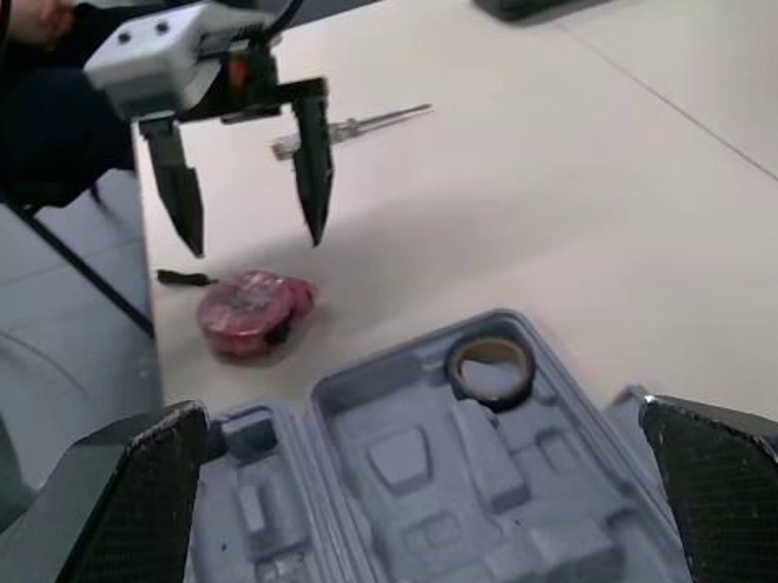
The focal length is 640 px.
the black tape roll at <484, 349> measured width: 4.2 cm
